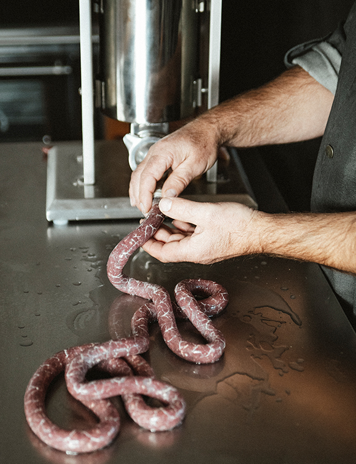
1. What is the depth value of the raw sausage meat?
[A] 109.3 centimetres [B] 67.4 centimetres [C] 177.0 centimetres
[A] 109.3 centimetres
